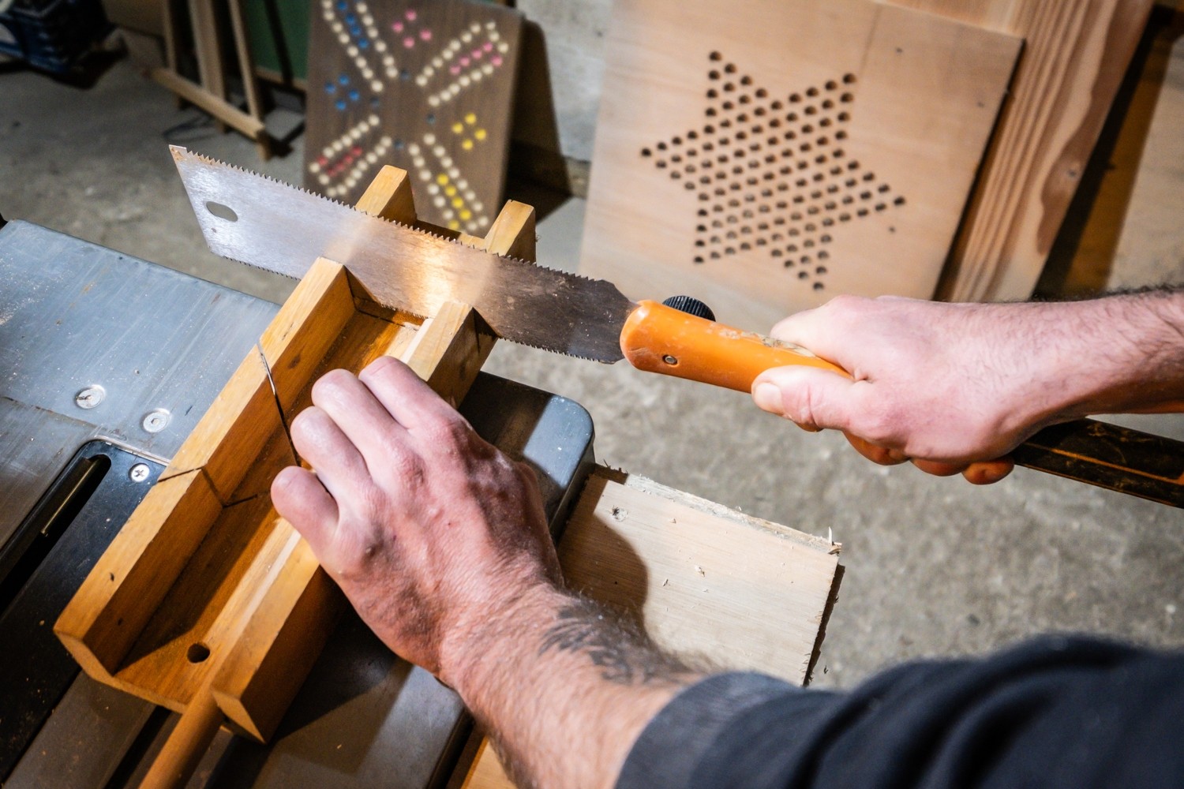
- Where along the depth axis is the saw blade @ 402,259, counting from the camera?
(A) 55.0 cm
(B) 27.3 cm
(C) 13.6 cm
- (A) 55.0 cm
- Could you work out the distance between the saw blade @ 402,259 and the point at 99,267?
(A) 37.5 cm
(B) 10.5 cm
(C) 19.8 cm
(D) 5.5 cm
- (C) 19.8 cm
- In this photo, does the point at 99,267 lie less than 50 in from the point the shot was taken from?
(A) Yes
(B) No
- (A) Yes
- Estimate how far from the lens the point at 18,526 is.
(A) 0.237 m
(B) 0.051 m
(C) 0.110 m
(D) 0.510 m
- (D) 0.510 m
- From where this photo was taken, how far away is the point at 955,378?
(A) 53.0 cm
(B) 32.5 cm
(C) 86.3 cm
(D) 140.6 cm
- (A) 53.0 cm
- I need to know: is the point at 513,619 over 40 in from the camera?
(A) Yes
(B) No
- (B) No
